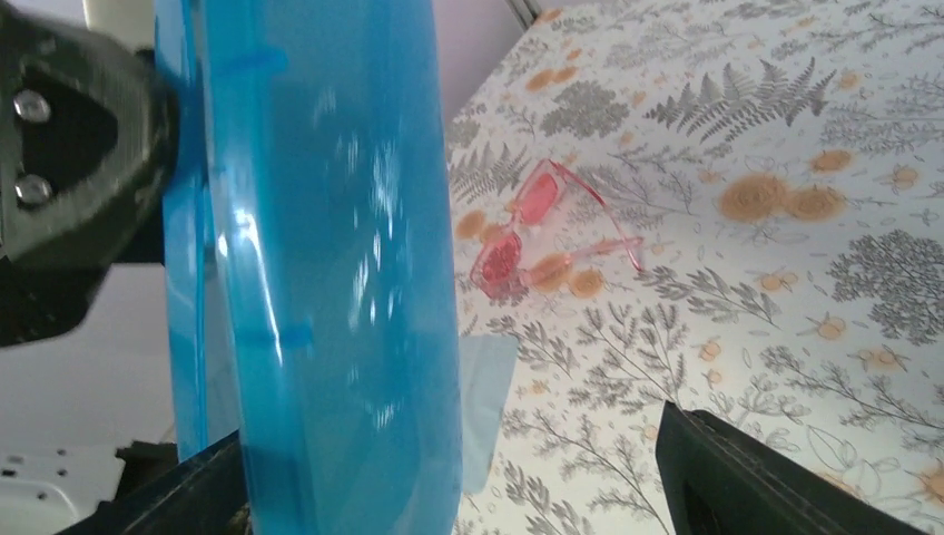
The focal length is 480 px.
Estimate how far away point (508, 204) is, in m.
0.54
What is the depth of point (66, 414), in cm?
62.4
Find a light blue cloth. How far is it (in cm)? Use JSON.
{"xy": [487, 351], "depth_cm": 43.8}
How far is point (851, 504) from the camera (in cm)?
5.8
